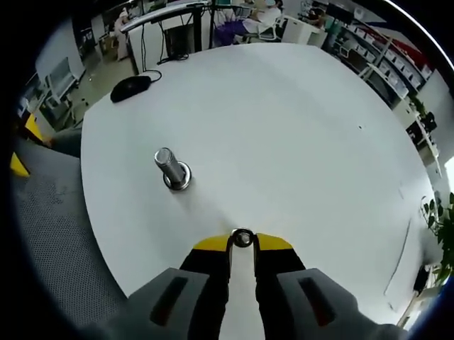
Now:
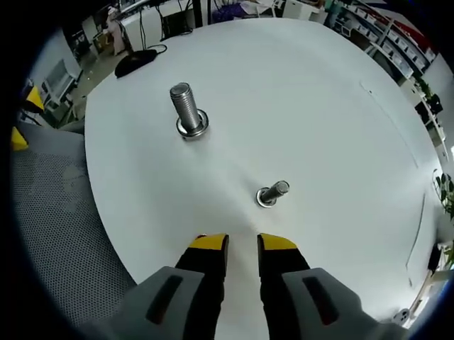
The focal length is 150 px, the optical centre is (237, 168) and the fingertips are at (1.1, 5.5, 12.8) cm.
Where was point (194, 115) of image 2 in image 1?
[177, 172]
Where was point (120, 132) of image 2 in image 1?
[114, 167]
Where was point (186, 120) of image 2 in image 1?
[170, 177]
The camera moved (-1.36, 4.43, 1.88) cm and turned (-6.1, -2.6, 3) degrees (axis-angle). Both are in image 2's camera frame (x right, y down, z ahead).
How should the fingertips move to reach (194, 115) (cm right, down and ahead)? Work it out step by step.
In image 1: (177, 172)
Lens distortion: too large to triangulate
Depth by eye ~ 13.5 cm
Right of the camera ~ -4.2 cm
Down from the camera ~ -5.2 cm
From the fingertips = (right, down, depth) - fingertips = (-4.2, -5.2, 13.5) - (1.1, 5.5, 12.8) = (-5.3, -10.7, 0.7) cm
Between the fingers? no
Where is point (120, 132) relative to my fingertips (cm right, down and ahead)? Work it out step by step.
In image 1: (114, 167)
Lens distortion: too large to triangulate
Depth by eye ~ 16.7 cm
Right of the camera ~ -17.3 cm
Down from the camera ~ -5.5 cm
From the fingertips = (right, down, depth) - fingertips = (-17.3, -5.5, 16.7) - (1.1, 5.5, 12.8) = (-18.4, -11.0, 3.9) cm
Between the fingers? no
